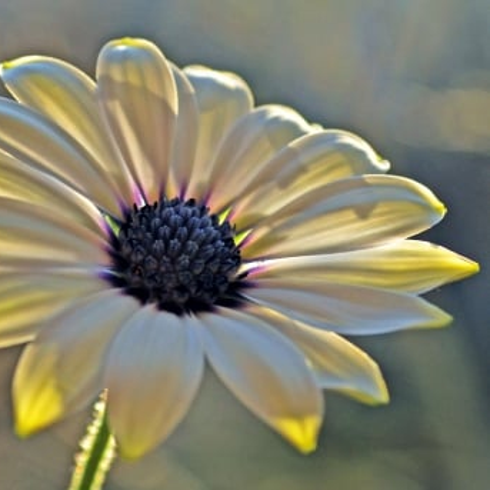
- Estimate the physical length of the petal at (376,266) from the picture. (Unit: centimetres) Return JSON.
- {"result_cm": 2.5}
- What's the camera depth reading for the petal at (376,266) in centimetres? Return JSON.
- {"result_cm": 20.8}
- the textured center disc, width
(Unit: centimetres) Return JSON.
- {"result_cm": 1.4}
